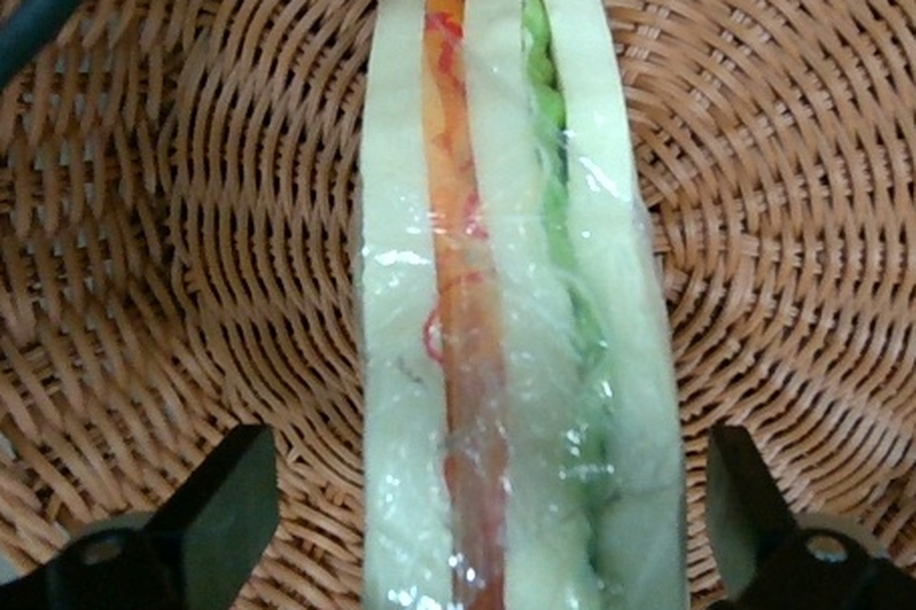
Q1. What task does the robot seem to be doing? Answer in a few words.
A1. Picking up or placing a wrapped sandwich

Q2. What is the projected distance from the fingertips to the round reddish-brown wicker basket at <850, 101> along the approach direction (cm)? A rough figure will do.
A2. 3 cm

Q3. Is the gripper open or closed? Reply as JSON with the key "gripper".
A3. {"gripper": "open"}

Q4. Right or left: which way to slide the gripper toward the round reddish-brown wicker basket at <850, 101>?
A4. right

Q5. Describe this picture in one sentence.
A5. A sandwich in clear plastic wrap, with orange and green fillings between pale slices, lies over brown wicker between the two dark fingers of a gripper.

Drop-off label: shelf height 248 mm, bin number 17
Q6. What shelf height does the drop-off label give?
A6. The label gives a shelf height of 248 mm.

